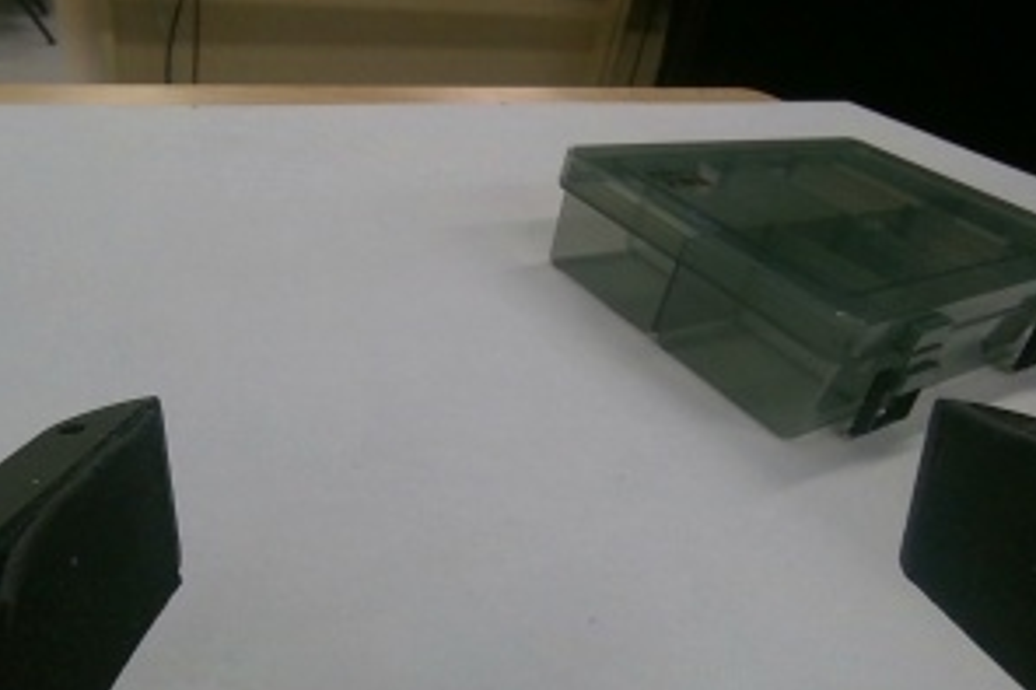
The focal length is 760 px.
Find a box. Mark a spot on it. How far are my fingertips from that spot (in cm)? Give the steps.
Where the fingertips would meet: at (525, 427), depth ≈ 11.2 cm
Box: at (831, 278), depth ≈ 23.7 cm
Ahead = object depth - fingertip depth = 23.7 - 11.2 = 12.5 cm
Right of the fingertips ≈ 10.7 cm
Down from the fingertips ≈ -4.4 cm
Straight-line distance = √(ahead² + right² + down²) = √(12.5² + 10.7² + (-4.4)²) = 17.0 cm
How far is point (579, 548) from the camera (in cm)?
18.7
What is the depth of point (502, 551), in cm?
18.2
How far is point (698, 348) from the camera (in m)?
0.26
